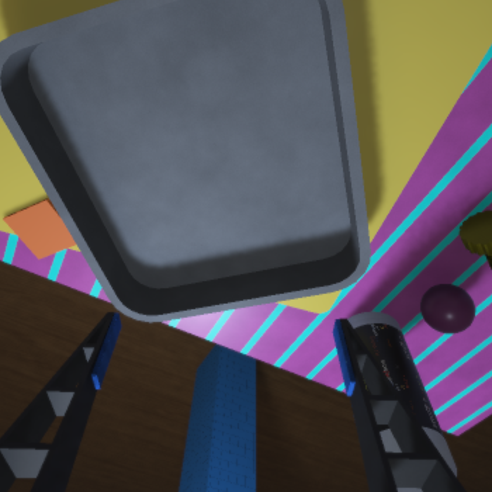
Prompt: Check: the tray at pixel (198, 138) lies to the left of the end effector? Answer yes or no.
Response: Yes

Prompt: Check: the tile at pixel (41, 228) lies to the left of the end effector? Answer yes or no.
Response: Yes

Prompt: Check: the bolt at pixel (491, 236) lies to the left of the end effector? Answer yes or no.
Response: No

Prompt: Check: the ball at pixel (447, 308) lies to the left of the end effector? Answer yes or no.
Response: No

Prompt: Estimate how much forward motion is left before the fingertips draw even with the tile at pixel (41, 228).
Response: 17.9 cm

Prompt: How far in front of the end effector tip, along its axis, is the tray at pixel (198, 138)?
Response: 17.8 cm

